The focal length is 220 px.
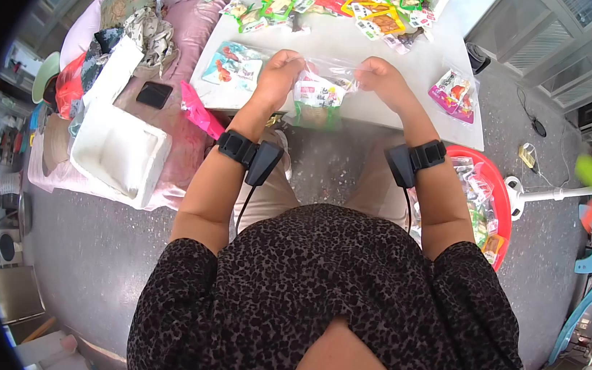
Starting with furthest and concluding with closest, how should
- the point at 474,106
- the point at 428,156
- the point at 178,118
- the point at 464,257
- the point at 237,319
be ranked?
1. the point at 178,118
2. the point at 474,106
3. the point at 428,156
4. the point at 464,257
5. the point at 237,319

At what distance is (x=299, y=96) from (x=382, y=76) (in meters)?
0.140

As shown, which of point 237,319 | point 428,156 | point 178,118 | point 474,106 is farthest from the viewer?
point 178,118

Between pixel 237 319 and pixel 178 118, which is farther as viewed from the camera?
pixel 178 118

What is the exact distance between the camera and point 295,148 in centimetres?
93.7

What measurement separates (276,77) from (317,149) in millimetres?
649

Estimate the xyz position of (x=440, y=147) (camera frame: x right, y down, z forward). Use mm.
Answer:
(213, -58, 276)

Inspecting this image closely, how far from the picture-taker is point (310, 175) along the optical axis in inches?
36.38

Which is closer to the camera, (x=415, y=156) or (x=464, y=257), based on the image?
(x=464, y=257)

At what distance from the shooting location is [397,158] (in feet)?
0.991

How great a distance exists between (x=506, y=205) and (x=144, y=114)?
1440mm

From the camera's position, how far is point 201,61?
19.83 inches

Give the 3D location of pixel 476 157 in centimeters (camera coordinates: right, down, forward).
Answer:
(74.9, -12.7, 69.8)

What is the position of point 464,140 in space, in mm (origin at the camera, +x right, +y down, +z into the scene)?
(415, -118, 425)

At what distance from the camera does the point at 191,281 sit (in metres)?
0.179

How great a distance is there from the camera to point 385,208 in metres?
0.462

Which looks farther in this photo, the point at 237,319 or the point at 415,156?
the point at 415,156

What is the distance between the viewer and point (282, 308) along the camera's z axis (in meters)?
0.158

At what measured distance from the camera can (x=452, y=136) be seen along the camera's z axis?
1.420 ft

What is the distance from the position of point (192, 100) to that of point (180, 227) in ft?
1.226

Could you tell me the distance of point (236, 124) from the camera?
1.014 feet

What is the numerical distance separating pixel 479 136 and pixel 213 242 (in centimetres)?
63.8

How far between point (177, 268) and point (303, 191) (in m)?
0.750
